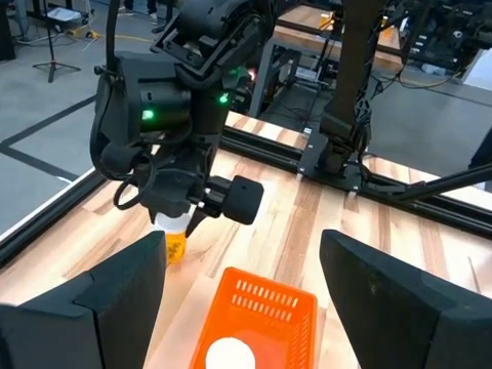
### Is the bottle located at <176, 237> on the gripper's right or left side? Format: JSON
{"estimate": "left"}

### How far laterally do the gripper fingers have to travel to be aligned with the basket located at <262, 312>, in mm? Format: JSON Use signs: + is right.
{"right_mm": 47}

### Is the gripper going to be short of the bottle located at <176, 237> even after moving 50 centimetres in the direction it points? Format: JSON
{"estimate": false}

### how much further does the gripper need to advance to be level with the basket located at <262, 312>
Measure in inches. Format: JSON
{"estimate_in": 9.4}

